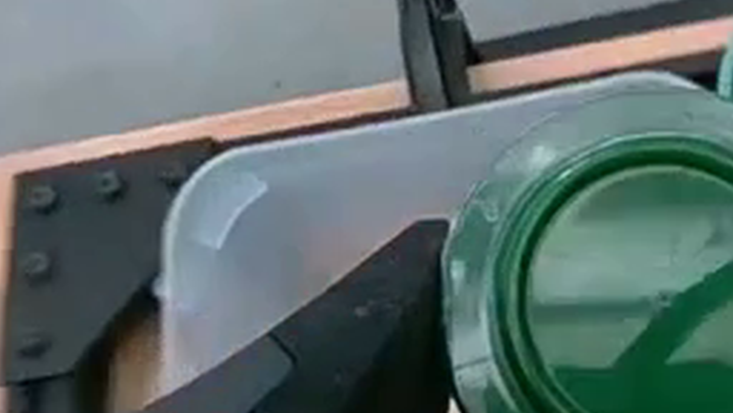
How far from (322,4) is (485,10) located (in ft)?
0.781

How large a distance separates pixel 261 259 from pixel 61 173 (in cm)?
7.5

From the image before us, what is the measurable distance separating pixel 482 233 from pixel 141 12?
140.8 centimetres

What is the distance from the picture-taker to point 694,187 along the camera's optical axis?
8.5 cm

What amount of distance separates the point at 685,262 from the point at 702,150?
1.1 centimetres

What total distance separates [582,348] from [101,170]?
219 mm

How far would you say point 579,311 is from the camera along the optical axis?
8.6 centimetres

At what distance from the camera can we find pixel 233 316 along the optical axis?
24.1 cm

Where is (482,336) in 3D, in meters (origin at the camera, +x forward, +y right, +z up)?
(0.088, 0.011, -0.012)

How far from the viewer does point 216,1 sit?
1.390 m

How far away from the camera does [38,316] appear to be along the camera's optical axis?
273 millimetres

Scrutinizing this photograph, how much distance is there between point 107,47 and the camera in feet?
4.671

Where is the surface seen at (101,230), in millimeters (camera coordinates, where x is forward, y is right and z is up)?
(275, -71, -6)

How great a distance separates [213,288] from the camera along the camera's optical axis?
0.769 feet

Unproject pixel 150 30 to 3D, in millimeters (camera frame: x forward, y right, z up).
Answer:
(1410, -306, 260)

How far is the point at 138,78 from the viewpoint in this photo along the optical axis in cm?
138.5

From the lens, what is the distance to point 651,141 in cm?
8.7
